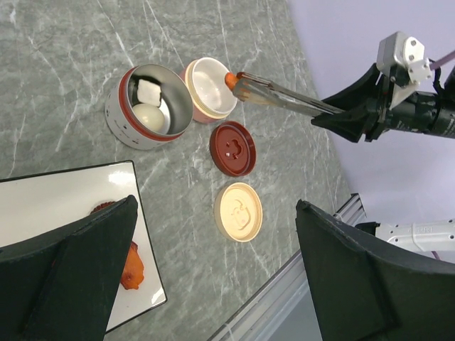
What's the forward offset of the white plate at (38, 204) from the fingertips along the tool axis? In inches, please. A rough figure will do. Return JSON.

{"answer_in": 4}

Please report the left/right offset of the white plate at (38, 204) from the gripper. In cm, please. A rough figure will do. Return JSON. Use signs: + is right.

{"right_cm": -22}

